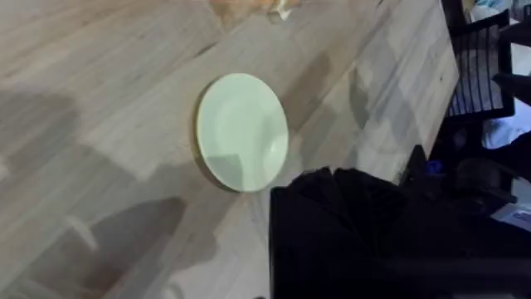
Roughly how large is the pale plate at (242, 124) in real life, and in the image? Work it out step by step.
True size ≈ 11.6 cm
Opposite edges: (242, 73), (242, 190)
Apparent size = 190 - 73 = 117 px
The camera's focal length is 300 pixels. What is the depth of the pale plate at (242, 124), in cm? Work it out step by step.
Depth = focal length · true size / apparent size = 300 · 11.6 / 117 = 29.7 cm
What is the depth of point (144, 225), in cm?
23.3
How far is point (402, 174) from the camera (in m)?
0.572
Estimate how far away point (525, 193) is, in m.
0.454
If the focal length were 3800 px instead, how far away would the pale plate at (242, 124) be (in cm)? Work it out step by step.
Depth = focal length · true size / apparent size = 3800 · 11.6 / 117 = 376.8 cm
